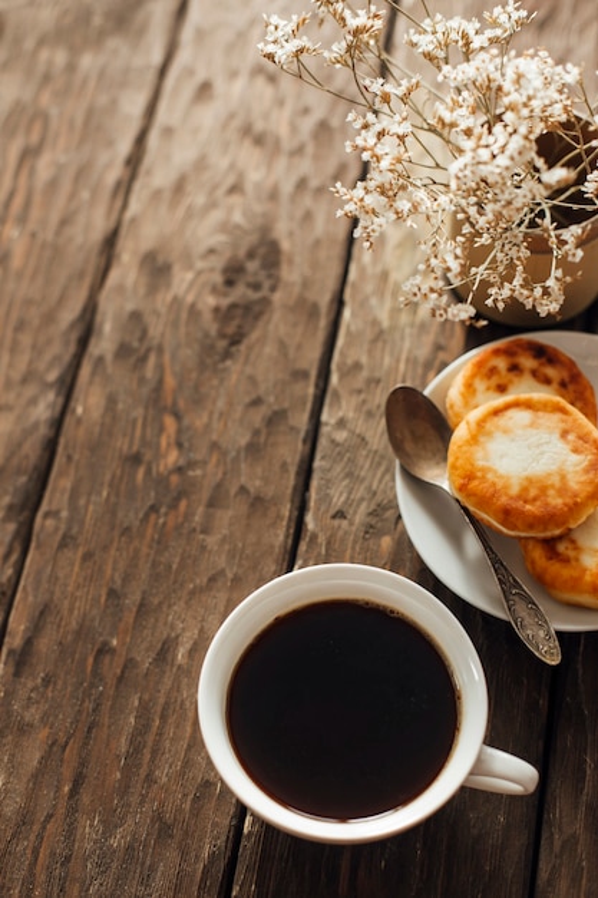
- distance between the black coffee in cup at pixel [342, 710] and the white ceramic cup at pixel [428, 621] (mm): 45
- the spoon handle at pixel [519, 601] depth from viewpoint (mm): 580
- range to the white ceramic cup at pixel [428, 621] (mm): 570
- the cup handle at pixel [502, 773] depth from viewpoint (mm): 544
